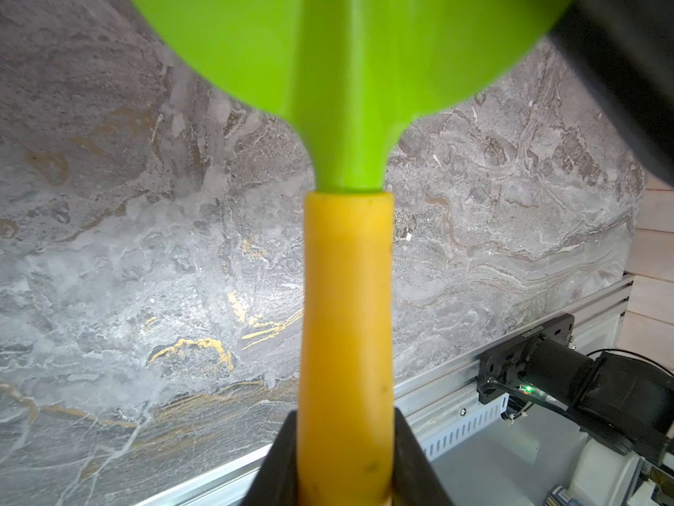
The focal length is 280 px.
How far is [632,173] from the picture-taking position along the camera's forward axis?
0.410m

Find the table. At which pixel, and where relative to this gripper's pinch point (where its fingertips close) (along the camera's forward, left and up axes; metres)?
(121,262), offset (0.065, 0.121, 0.047)

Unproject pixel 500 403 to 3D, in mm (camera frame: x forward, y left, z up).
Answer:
(388, -230, -197)

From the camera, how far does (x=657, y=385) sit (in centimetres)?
26.6

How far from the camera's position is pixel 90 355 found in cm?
16.2

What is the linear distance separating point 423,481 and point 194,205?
0.166m

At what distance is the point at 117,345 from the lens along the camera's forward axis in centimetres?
16.7

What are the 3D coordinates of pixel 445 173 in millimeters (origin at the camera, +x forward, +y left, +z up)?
(249, -96, 65)

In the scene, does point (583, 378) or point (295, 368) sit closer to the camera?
point (295, 368)

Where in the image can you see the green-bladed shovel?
(346,280)

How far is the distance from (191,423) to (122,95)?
0.191 metres

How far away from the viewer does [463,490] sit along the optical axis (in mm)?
393

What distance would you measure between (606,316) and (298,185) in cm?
59.9

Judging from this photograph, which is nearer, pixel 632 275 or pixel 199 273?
pixel 199 273

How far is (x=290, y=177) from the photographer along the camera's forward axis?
189 millimetres

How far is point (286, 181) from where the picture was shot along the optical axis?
18.9 cm

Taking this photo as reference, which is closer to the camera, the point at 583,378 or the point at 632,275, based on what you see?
the point at 583,378

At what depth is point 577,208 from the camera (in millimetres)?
361

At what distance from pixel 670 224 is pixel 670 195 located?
45 mm
